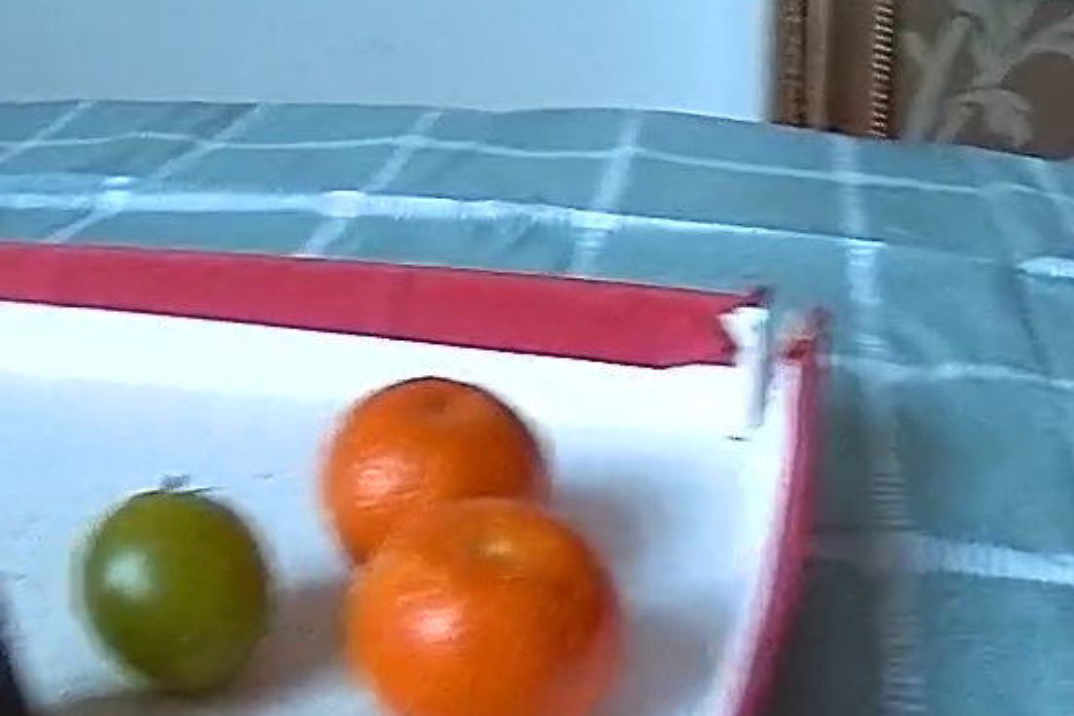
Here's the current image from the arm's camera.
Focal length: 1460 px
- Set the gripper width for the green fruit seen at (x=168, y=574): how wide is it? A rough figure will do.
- about 3 centimeters
